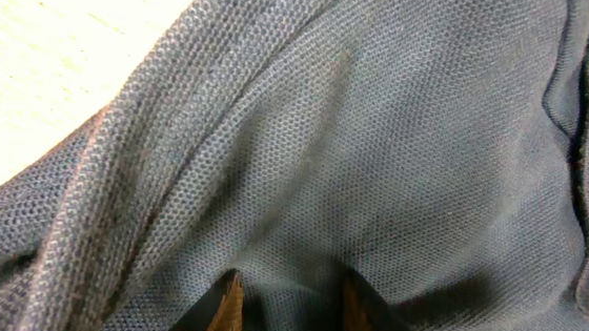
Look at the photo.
Looking through the camera, the surface at [291, 267] is about 9.6 cm away.
The distance between the lens and the surface at [469, 139] is 9.3 cm.
The surface at [352, 97] appears at a camera distance of 8.9 cm.
From where the picture was taken, the surface at [154, 40] is about 9.9 cm away.
The distance from the camera to the surface at [453, 130] is 9.2 cm.
The estimated depth of the surface at [450, 144] from the camera is 9.3 cm.
